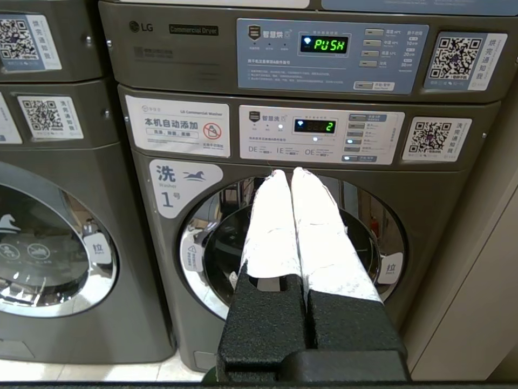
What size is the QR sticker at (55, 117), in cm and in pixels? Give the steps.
Physical size ≈ 9.8 cm
Opposite edges: (25, 117), (77, 117)
Size in pixels = 77 - 25 = 52 px
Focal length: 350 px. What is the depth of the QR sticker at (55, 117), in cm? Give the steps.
Depth = focal length · physical size / size in pixels = 350 · 9.8 / 52 = 66.0 cm
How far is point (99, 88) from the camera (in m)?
0.651
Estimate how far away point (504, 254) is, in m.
0.771
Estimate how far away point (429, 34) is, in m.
0.515
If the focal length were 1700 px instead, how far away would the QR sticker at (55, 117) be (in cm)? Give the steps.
Depth = focal length · physical size / size in pixels = 1700 · 9.8 / 52 = 320.4 cm
